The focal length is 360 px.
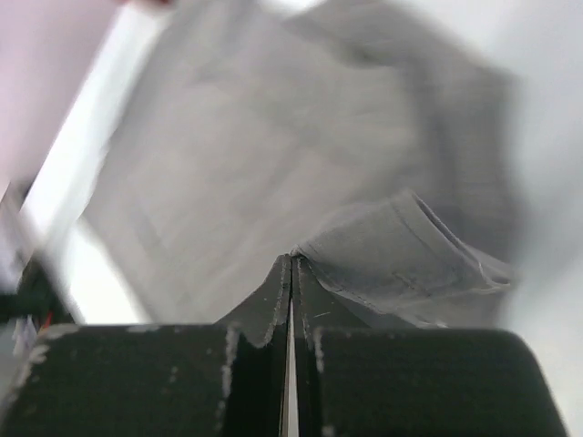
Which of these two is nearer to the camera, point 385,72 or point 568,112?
point 568,112

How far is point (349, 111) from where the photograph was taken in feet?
1.22

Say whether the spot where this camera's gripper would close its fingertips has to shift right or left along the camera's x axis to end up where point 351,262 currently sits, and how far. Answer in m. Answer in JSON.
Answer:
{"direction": "right", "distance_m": 0.026}

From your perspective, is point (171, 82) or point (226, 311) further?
point (171, 82)

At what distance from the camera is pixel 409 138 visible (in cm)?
33.7

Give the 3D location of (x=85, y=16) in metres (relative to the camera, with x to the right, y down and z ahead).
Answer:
(-0.390, -0.379, 0.653)

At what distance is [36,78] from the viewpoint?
2.207ft

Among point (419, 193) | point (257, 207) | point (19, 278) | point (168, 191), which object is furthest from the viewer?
point (19, 278)

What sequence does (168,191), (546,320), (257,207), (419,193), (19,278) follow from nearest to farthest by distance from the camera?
(546,320), (419,193), (257,207), (168,191), (19,278)

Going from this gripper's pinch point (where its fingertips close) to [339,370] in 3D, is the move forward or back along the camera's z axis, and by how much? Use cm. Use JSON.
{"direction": "back", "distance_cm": 11.7}

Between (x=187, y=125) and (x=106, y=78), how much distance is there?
256 millimetres

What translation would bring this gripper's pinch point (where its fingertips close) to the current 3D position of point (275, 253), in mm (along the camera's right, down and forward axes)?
(-21, 19, 246)

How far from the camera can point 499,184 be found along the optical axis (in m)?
0.29

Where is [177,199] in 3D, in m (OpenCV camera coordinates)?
(-0.162, -0.029, 0.488)

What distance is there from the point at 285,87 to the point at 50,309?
1.833 ft

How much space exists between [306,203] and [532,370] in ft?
1.16

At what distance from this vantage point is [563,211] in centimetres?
27.2

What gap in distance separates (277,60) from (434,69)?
0.614 ft

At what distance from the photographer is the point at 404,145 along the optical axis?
0.34m

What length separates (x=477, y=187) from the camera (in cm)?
30.3

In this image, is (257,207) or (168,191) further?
(168,191)

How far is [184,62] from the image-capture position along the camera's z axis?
498mm

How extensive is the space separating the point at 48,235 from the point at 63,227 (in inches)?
1.93

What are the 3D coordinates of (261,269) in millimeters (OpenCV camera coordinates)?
(-38, 54, 402)

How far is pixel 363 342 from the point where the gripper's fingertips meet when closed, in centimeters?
11.6

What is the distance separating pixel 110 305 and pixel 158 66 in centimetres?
36.8

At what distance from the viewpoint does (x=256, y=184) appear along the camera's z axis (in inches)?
16.53
